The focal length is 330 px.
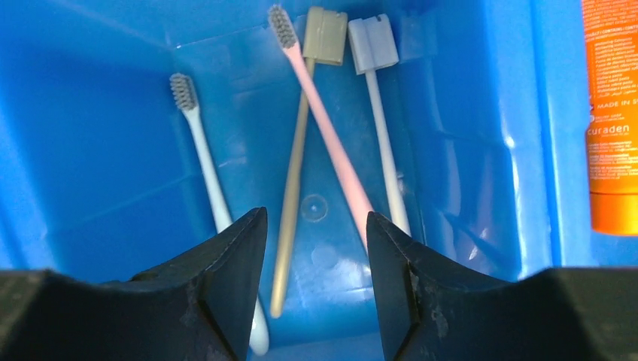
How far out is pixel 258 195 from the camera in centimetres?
20.2

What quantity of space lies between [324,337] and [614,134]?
203mm

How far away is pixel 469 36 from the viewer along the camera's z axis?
93 mm

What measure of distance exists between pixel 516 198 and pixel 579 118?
0.99 inches

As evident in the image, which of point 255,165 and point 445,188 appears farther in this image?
point 255,165

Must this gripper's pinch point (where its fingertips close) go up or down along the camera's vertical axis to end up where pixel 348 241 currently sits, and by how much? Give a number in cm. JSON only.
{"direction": "down", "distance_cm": 2.1}

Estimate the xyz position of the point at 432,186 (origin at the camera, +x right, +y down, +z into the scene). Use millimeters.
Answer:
(57, 3, 167)

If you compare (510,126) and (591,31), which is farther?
(591,31)

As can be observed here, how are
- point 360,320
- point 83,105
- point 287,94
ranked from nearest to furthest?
point 83,105 → point 287,94 → point 360,320

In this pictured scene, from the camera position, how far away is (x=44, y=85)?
0.10 m

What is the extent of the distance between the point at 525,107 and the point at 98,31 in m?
0.16

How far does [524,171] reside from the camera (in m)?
0.09

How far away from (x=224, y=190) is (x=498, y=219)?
0.15 m

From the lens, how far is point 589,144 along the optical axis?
172 mm

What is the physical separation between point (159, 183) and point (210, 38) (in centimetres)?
8.9

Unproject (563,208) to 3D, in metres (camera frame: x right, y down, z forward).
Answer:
(0.065, 0.007, 0.086)

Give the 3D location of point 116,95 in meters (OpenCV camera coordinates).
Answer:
(-0.086, -0.036, 0.136)

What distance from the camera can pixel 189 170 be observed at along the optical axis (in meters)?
0.19

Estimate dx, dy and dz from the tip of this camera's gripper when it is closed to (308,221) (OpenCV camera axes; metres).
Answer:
(-0.004, 0.008, 0.054)

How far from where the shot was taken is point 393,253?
0.09 metres

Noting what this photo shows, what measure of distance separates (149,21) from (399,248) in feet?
0.55

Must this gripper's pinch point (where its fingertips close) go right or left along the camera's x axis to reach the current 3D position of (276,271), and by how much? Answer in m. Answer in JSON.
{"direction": "left", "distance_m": 0.024}

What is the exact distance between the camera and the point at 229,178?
0.659ft

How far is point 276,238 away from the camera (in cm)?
20.7

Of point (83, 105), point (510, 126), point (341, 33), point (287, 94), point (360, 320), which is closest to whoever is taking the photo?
point (510, 126)

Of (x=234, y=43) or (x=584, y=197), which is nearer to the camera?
(x=584, y=197)

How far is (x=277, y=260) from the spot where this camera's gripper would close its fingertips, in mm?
66
